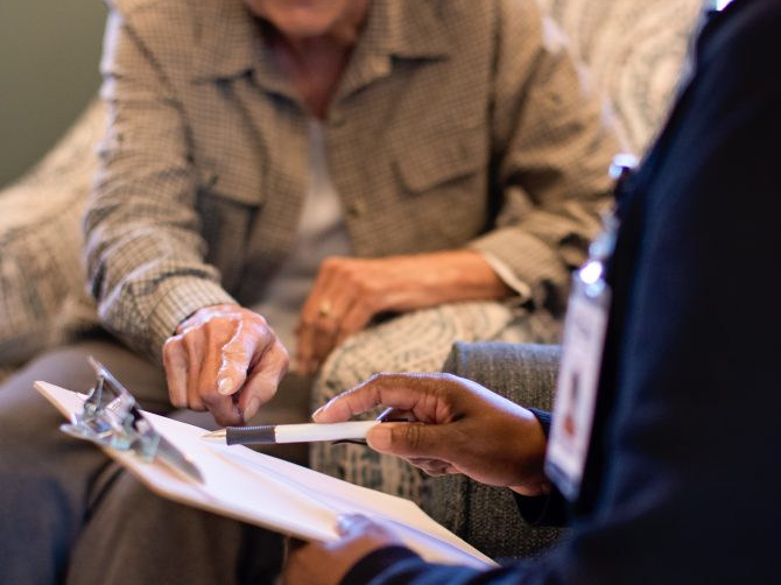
The z-distance from the camera to the id badge is 34 inches.
Straight-line distance, the id badge near column 578, row 380 to the spot at column 145, row 315: 24 inches.
Relative to the camera, the metal clip of clipboard near column 124, row 425 sits at a depth of 36 inches.
Ranking the spot at column 42, row 480 and the white pen by depth, the farther comes out as the spot at column 42, row 480.
